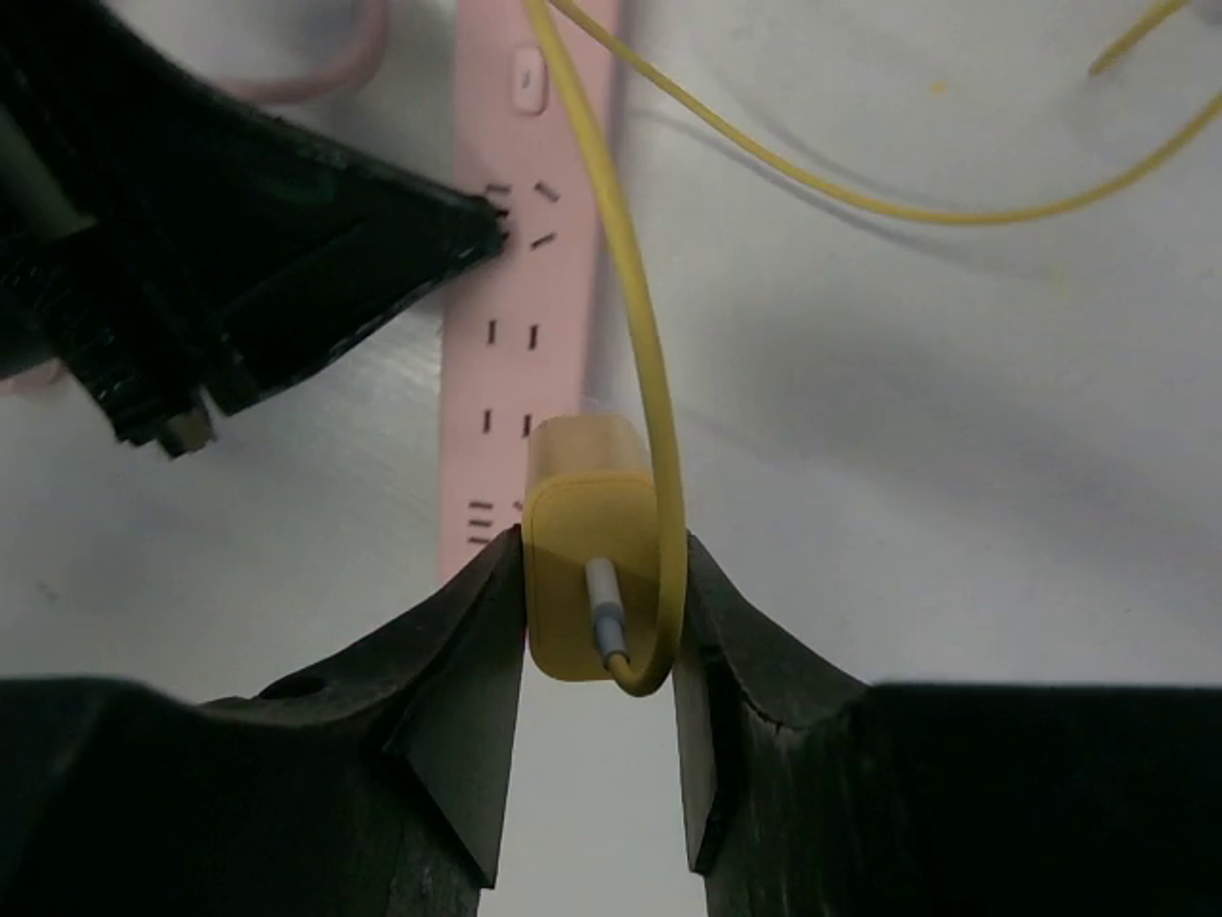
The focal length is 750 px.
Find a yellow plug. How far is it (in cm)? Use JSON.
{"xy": [592, 505], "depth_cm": 13.5}
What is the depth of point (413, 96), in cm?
23.4
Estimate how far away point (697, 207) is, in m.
0.238
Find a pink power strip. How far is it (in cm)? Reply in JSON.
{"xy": [516, 344], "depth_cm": 22.7}
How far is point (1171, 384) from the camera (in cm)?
24.3
